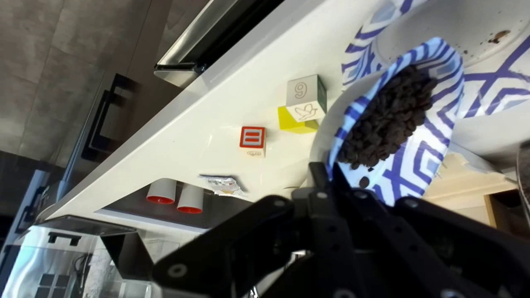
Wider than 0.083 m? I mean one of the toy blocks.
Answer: No.
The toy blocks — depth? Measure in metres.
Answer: About 0.272 m.
